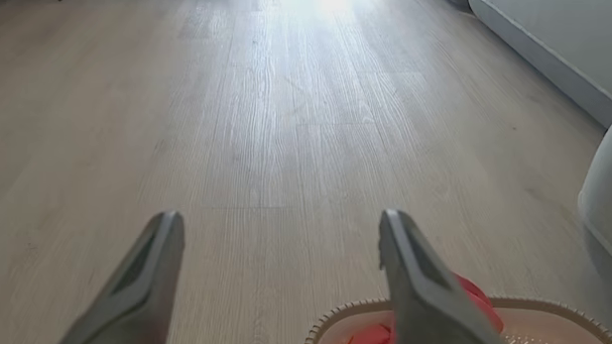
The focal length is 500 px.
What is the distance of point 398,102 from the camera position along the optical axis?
1223mm

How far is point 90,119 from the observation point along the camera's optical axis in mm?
1145

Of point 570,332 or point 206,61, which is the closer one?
point 570,332

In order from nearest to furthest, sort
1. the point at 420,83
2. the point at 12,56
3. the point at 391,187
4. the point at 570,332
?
the point at 570,332 < the point at 391,187 < the point at 420,83 < the point at 12,56

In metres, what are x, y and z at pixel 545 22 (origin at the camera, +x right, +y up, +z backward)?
(0.595, 0.372, -1.224)

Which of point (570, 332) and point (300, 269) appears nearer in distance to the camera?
point (570, 332)

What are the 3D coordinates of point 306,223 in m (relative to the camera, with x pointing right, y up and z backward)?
(-0.002, -0.087, -0.833)

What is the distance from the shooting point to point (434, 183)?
0.938m

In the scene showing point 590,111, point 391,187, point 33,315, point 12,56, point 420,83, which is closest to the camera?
point 33,315

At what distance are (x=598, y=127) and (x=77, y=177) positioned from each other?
44.34 inches

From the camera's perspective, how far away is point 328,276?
0.734m

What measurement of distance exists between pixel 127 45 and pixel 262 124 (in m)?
0.704

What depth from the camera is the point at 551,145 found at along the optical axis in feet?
3.463

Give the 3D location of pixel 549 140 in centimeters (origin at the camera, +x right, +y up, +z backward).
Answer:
(52.5, 6.8, -107.0)

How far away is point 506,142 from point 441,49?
1.897ft

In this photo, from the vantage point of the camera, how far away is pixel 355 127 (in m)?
1.115

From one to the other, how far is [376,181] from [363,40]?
0.805m

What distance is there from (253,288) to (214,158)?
1.198 feet

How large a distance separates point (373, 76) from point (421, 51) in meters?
0.248

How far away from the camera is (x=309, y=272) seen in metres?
0.740

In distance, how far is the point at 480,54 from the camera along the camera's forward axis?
1.498 m

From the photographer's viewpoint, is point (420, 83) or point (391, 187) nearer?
point (391, 187)

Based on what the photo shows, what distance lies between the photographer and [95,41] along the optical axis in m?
1.590
